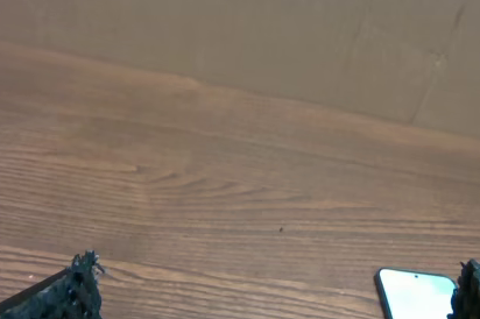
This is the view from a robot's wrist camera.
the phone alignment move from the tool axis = right: 11.5 cm / down: 17.7 cm
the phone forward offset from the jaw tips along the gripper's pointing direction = 16.6 cm
